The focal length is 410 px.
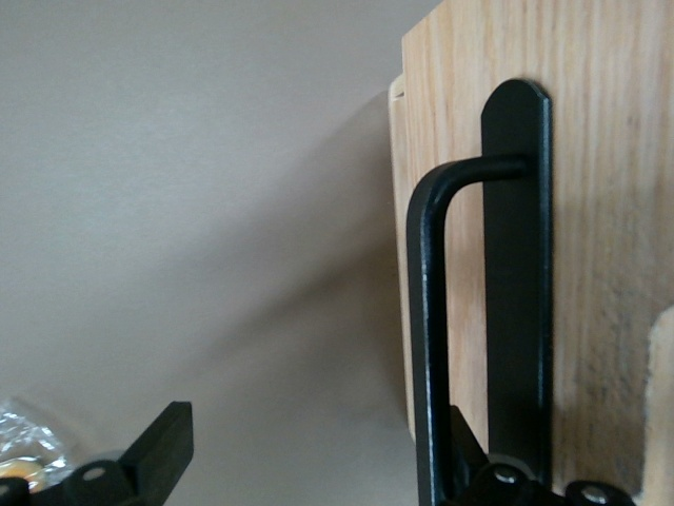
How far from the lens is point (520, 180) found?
0.409 feet

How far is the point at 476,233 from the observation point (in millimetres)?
149

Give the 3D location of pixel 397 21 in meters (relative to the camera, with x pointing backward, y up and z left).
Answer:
(-0.344, 0.200, -0.049)

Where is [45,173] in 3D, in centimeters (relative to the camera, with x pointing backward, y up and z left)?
(-31.0, 6.5, 22.5)

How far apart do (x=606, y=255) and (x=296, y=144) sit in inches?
10.99

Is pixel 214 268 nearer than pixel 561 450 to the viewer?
No

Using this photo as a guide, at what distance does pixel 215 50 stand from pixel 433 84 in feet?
0.703

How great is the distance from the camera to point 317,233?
1.185 ft

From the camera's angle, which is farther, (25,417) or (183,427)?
(25,417)

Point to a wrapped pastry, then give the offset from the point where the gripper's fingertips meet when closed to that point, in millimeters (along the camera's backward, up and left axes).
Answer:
(21, 448), offset (-176, -105, 253)

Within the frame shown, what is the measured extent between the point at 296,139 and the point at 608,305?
28.5cm

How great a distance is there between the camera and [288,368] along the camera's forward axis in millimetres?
377

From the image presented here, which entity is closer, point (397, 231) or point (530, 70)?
point (530, 70)

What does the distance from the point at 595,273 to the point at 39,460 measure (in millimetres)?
429

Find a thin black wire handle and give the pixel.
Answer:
[427,348]

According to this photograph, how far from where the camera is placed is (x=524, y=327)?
129 mm

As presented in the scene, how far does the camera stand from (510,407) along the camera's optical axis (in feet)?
0.453

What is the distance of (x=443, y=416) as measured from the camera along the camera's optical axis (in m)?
0.120

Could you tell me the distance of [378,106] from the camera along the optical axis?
353 millimetres
